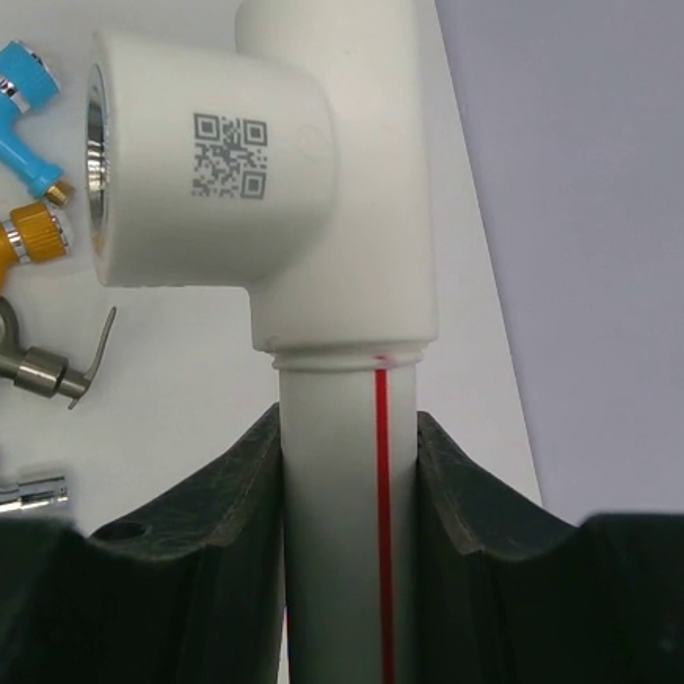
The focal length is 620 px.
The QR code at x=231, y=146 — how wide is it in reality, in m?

0.010 metres

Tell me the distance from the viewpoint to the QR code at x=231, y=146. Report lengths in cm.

8.5 centimetres

